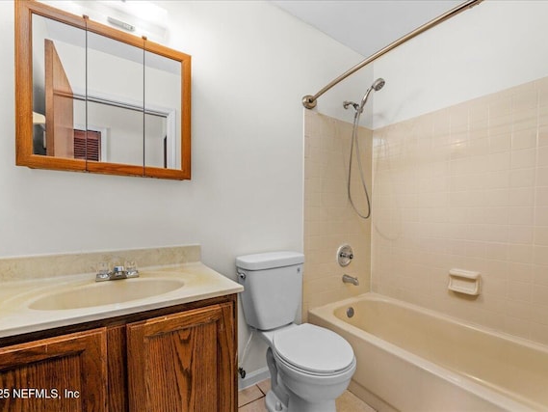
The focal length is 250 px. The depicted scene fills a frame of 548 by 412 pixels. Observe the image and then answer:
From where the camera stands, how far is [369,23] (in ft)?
5.76

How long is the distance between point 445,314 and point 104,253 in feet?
6.85

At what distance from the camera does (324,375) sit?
1.04 meters

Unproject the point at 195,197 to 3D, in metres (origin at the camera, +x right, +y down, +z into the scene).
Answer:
(-0.42, -0.05, 1.39)

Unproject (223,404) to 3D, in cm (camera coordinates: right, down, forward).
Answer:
(-19, 76, 98)

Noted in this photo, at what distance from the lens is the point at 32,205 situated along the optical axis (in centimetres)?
106

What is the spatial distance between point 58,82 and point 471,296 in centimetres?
247

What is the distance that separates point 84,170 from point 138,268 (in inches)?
19.6

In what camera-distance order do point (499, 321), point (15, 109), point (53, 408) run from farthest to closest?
point (499, 321) > point (15, 109) > point (53, 408)

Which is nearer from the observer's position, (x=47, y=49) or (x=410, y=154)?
(x=47, y=49)

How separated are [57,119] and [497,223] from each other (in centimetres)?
232

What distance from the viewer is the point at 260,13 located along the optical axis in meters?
1.59

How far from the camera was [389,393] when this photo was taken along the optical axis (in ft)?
4.31

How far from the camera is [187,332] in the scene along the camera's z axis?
0.90 meters

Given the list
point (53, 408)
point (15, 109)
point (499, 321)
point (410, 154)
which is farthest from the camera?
point (410, 154)

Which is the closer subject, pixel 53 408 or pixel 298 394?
pixel 53 408

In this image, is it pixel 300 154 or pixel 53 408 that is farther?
pixel 300 154

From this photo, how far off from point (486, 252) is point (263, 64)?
1.83 m

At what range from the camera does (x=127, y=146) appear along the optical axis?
1.20 m

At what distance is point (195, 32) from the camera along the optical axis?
1.37 metres

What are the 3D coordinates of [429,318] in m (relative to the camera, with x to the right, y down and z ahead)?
(1.09, 0.79, 1.74)

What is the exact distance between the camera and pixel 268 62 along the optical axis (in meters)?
1.64

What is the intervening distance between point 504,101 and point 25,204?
2.48 meters
